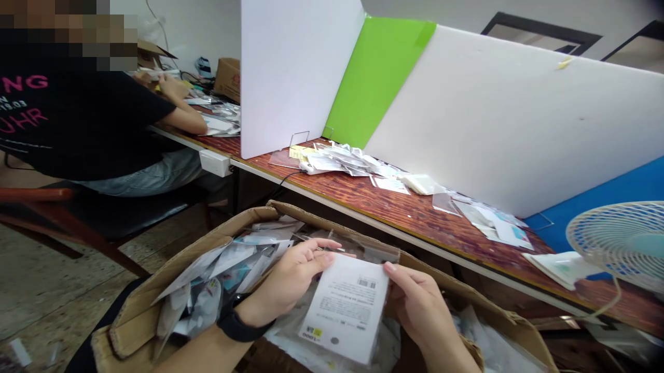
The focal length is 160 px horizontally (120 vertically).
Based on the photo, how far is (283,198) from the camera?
3.904 ft

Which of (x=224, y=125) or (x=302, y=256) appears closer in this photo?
(x=302, y=256)

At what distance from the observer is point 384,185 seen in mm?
643

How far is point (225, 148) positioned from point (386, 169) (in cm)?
63.3

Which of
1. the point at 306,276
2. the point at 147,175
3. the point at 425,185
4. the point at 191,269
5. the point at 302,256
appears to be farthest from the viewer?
the point at 425,185

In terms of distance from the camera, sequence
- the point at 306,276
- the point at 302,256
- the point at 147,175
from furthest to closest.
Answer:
the point at 147,175 → the point at 302,256 → the point at 306,276

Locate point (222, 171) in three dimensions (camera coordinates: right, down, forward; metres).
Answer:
(-0.328, -0.062, 0.520)

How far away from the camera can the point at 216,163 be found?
498 millimetres

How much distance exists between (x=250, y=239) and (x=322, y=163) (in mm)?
366

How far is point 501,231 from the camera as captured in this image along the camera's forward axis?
0.55 meters

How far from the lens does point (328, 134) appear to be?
0.94m

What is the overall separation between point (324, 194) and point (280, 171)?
0.17 metres

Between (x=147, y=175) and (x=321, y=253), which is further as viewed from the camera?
(x=147, y=175)

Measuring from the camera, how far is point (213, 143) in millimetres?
529

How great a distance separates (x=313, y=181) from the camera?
51.0cm

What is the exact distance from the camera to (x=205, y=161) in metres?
0.51

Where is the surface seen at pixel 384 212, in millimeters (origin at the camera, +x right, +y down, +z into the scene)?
(175, 103, 471)

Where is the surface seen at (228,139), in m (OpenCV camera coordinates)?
(-0.351, -0.226, 0.592)

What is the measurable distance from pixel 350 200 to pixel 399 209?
170 mm

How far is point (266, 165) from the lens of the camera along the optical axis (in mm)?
511

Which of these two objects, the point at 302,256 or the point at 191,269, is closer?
the point at 302,256

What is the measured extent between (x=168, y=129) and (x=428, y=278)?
0.83 m

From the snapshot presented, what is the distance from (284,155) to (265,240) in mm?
394
